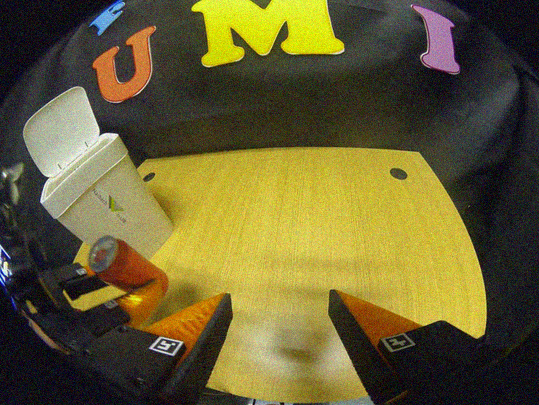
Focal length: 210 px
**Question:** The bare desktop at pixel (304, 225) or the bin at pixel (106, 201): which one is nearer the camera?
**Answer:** The bin.

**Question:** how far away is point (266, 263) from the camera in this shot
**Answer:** 36.5 centimeters.

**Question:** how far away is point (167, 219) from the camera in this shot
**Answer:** 44.2 centimeters.

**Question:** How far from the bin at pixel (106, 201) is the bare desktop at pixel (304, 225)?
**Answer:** 39.7 centimeters.

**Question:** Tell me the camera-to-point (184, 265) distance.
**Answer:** 38.4 centimeters.

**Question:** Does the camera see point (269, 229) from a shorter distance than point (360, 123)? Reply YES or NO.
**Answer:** YES.

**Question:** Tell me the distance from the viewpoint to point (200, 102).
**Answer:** 51.2 centimeters.

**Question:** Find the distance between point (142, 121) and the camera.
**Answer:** 57.0 centimeters.

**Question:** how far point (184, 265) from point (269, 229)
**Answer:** 20.5 centimeters.

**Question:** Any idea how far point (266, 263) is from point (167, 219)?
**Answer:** 26.8 centimeters.

